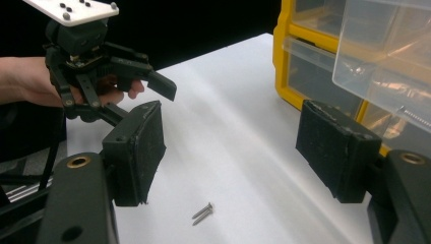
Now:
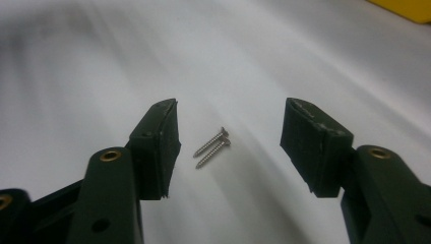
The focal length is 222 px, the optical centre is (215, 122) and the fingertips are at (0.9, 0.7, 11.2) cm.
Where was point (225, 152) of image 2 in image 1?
[209, 216]
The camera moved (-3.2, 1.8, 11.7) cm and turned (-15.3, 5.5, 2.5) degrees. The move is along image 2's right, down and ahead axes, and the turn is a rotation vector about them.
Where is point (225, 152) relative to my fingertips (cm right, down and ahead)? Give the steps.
In image 1: (209, 216)
Lens distortion: small
Corrected for the turn = (209, 216) rotated by (15.3, -5.5, -2.5) degrees = (191, 153)
Parallax in x = 191 - 225 = -34 px
Pixels from centre = 191 - 215 = -24 px
Depth = (focal length * move right - pixels from centre * move ahead) / parallax = (222 * (-3.2) - (-24) * 11.7) / (-34) = (-710.4 - (-280.8)) / (-34) = -429.6 / (-34) = 12.6 cm
Right of the camera = (x - centre x) * depth / focal length = (225 - 215) * 12.6 / 222 = 0.6 cm
Down from the camera = (y - centre y) * depth / focal length = (152 - 122) * 12.6 / 222 = 1.7 cm
Offset = (right, down, depth) - fingertips = (0.6, 1.7, 12.6) - (0.9, 0.7, 11.2) = (-0.3, 1.0, 1.4) cm
Between the fingers? maybe
